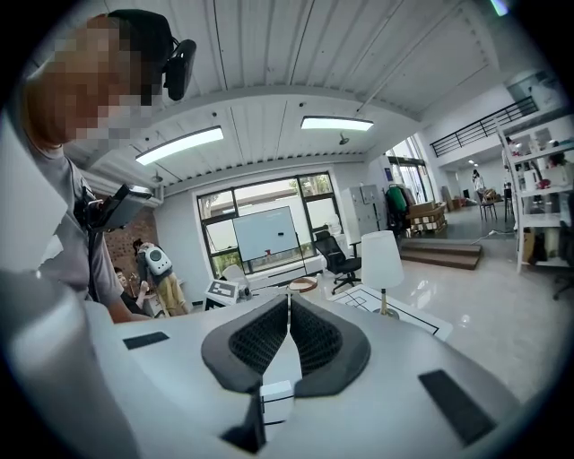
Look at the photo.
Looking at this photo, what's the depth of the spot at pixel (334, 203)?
356.8 centimetres
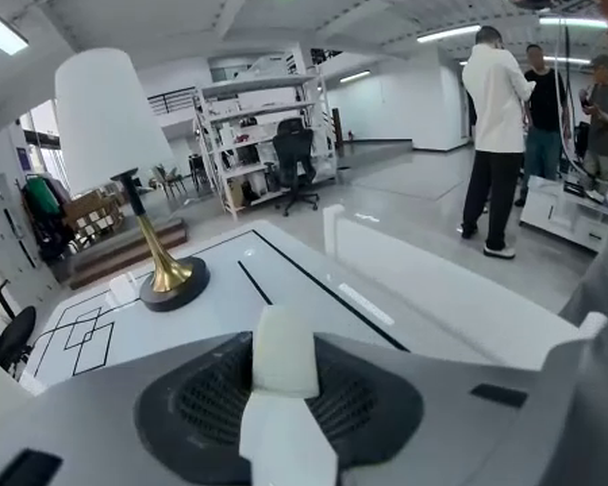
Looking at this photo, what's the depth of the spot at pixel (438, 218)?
210.2 centimetres
